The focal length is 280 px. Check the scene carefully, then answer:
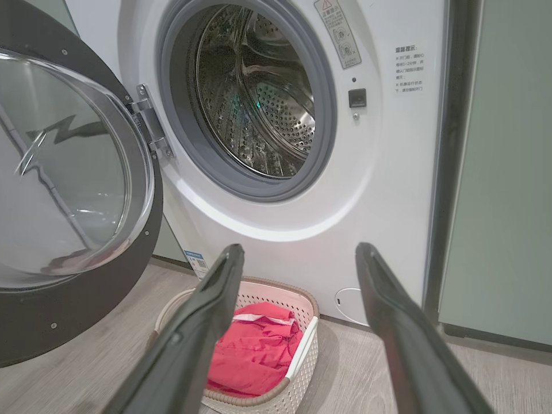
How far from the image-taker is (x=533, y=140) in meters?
0.298

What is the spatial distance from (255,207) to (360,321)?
0.338m

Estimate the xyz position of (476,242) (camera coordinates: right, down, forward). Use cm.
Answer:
(29.6, 5.1, 38.7)

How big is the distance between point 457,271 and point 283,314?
0.344 m

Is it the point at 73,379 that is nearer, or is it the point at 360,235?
the point at 360,235

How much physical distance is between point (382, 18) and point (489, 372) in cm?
61.5

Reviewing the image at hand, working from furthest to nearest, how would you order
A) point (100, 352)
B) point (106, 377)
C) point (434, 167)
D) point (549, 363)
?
point (100, 352) > point (106, 377) > point (549, 363) > point (434, 167)

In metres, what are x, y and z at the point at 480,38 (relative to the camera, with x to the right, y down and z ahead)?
(0.213, -0.176, 0.284)

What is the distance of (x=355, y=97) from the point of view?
0.381m

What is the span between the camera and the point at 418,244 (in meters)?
0.422

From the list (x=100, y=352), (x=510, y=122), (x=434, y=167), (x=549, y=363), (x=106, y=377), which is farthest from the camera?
(x=100, y=352)

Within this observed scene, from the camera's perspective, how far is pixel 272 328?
0.585 meters

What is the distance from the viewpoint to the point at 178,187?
2.159ft

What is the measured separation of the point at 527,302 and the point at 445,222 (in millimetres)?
187

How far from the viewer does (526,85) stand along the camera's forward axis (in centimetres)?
28.0

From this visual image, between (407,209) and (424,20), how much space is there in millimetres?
230

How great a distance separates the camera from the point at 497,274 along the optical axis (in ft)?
1.290

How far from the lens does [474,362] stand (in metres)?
0.493

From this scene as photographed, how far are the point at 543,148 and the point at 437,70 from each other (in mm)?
152

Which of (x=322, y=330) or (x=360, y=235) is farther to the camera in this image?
(x=322, y=330)

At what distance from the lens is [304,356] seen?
1.411ft

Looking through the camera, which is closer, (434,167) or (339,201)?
(434,167)

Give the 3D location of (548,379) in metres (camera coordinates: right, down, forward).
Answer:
(0.498, 0.313, 0.431)
